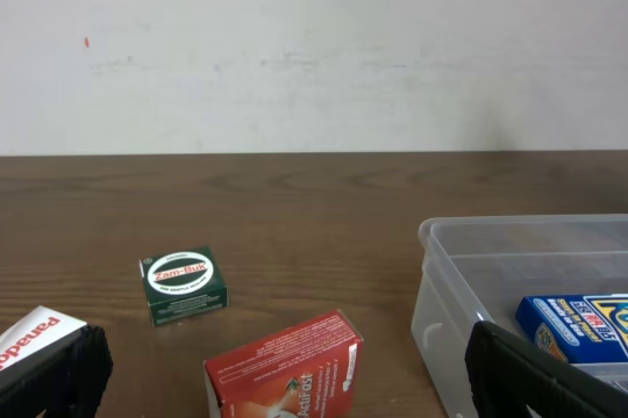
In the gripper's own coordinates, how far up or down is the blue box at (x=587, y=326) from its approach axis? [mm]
The up/down offset of the blue box at (x=587, y=326) from the tool axis, in the tool frame, is 126 mm down.
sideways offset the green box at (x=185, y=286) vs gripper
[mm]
Roughly 78 mm to the left.
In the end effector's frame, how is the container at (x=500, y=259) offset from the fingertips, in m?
It's 0.169 m to the right, 0.088 m down and 0.170 m forward.
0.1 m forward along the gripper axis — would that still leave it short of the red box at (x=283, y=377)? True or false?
false
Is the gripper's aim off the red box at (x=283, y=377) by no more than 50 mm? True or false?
false
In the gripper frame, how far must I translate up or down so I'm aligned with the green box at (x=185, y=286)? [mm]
The gripper should go 123 mm down.
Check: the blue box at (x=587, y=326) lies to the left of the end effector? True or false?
false
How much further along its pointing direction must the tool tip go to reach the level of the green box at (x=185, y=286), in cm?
18.3 cm.
